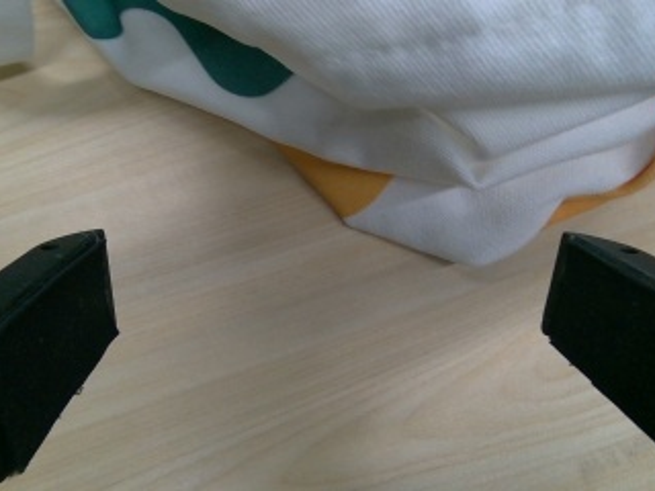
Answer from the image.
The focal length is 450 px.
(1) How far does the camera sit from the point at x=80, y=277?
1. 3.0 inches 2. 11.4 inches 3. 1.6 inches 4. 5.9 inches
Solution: 1.
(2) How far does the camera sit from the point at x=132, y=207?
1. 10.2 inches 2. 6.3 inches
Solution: 2.
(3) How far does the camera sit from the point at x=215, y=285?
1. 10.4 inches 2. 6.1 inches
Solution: 2.
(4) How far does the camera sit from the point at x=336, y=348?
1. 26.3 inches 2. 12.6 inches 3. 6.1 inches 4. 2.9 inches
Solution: 3.
